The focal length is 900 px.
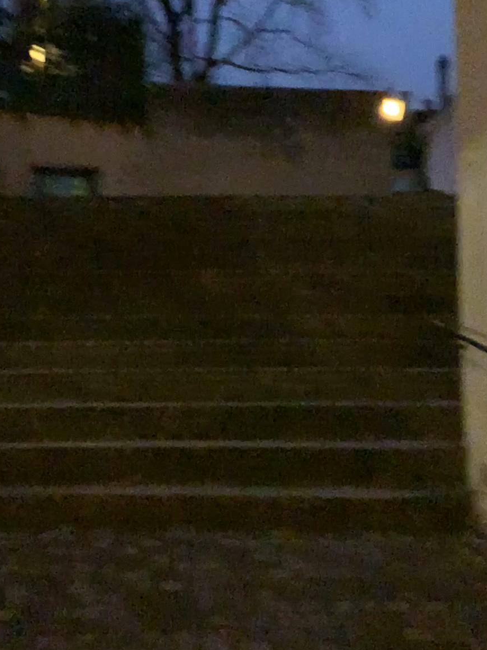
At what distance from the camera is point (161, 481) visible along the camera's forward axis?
4152 millimetres

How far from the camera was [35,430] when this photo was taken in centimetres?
459

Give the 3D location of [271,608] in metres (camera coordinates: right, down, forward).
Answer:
(0.09, 0.90, 2.91)

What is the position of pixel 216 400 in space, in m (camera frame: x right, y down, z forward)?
(-0.15, 0.41, 4.92)

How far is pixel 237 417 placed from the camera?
4.75 meters

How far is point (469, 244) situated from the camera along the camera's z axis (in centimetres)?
373

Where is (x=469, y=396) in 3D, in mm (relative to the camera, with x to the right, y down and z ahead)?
(949, 299, 3807)

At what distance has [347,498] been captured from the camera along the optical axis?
402cm

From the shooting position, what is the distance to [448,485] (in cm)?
416

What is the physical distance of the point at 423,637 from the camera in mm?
2714

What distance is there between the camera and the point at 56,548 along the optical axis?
3425 mm

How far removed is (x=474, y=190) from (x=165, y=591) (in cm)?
197

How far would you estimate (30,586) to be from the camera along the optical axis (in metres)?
3.07
